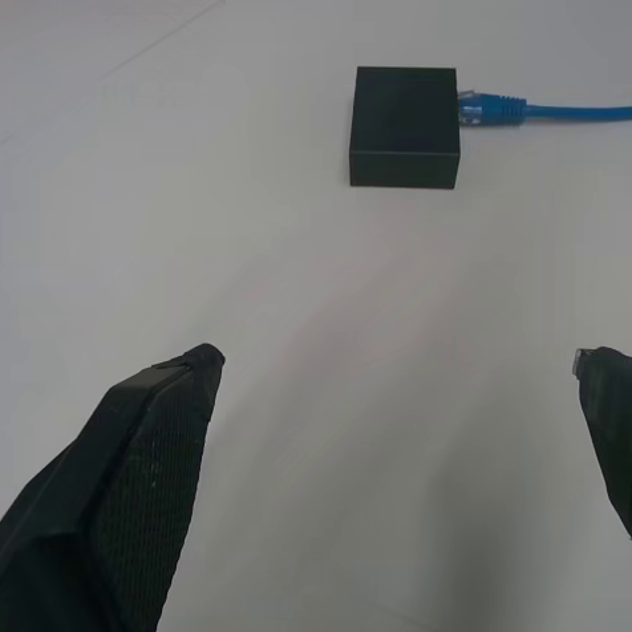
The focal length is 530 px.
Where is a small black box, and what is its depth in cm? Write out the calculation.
Location: (404, 133)
Endpoints: (352, 128), (458, 128)
Size in the image = 458 - 352 = 106 px
Real size ≈ 4.6 cm
Depth = focal length · real size / size in the image = 530 · 4.6 / 106 = 23.0 cm
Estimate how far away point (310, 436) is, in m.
0.17
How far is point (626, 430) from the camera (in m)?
0.08
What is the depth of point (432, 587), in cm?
15.0
